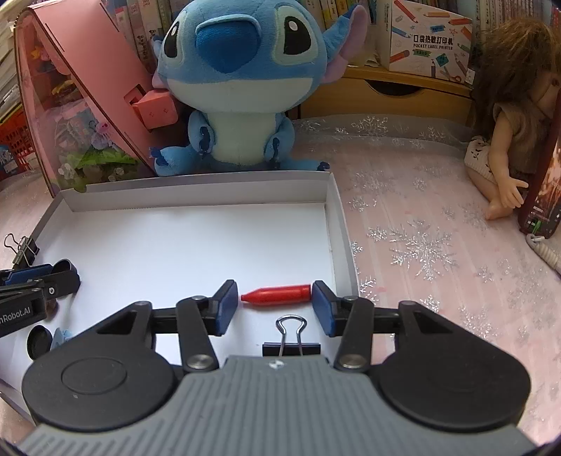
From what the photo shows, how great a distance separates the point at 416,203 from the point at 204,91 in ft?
0.686

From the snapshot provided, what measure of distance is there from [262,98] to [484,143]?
260 mm

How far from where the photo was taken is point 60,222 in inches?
8.77

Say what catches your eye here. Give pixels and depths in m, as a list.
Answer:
- tray (336, 224): 0.185 m

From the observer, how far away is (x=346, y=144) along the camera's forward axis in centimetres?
27.9

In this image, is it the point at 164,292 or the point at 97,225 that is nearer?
the point at 164,292

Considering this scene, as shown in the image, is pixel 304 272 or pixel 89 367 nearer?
pixel 89 367

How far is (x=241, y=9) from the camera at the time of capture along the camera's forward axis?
0.136 m

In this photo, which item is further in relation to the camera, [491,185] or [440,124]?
[440,124]

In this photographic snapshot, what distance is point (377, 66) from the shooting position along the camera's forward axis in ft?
0.852

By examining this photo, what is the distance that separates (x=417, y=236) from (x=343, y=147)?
0.435ft

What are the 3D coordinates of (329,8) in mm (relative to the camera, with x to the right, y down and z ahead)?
(67, -274, 245)

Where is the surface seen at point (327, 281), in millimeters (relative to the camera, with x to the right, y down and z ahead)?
(35, 40, 176)

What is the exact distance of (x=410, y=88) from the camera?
0.259 metres

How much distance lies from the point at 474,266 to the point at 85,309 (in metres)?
0.324

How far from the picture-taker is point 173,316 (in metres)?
0.087

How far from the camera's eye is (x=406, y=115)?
27.6cm

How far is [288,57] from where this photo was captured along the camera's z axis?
16.2 cm
